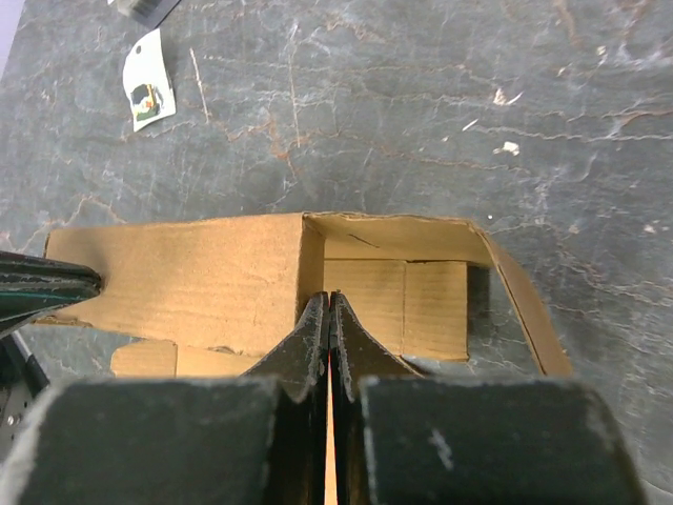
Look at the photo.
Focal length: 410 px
[INFO] the surface at <637, 256> distance from the surface at <124, 358>: 32.3 cm
[INFO] the surface at <270, 220> distance from the surface at <59, 60>: 44.2 cm
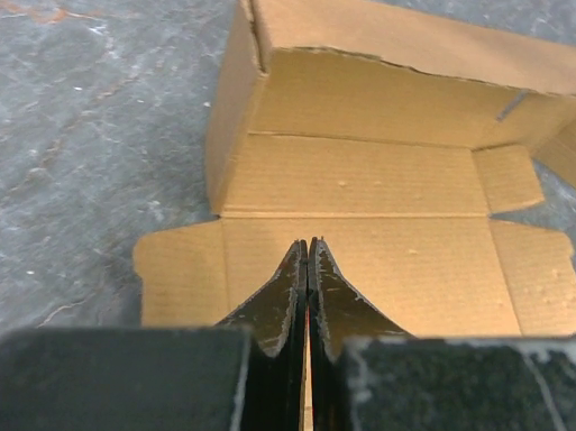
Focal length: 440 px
[INFO] the surface at <291, 156> distance from the surface at <464, 306>: 12.9 cm
[INFO] the surface at <109, 235> distance from the surface at <208, 399>: 18.4 cm
